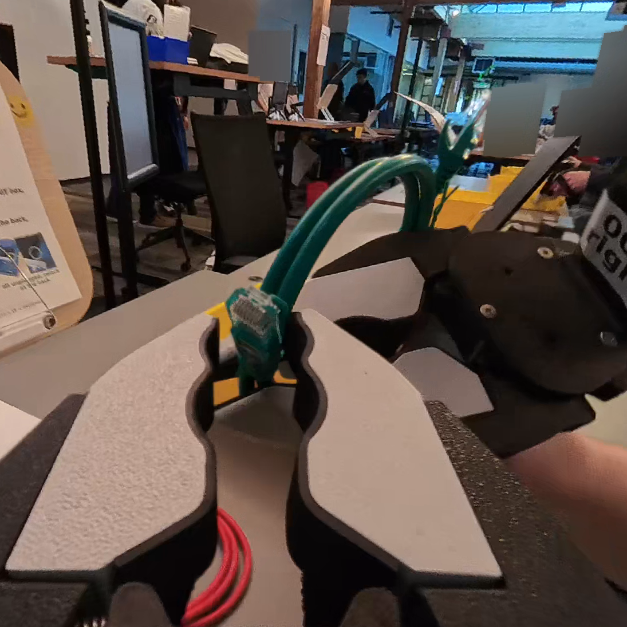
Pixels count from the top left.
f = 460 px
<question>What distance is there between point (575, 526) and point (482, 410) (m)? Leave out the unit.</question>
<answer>0.23</answer>
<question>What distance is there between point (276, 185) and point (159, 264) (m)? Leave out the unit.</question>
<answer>1.56</answer>
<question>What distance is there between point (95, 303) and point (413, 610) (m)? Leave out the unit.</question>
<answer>2.56</answer>
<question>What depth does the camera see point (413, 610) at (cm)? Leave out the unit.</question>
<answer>6</answer>
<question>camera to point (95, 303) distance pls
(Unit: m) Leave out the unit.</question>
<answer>2.33</answer>
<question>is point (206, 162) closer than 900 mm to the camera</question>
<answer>No</answer>
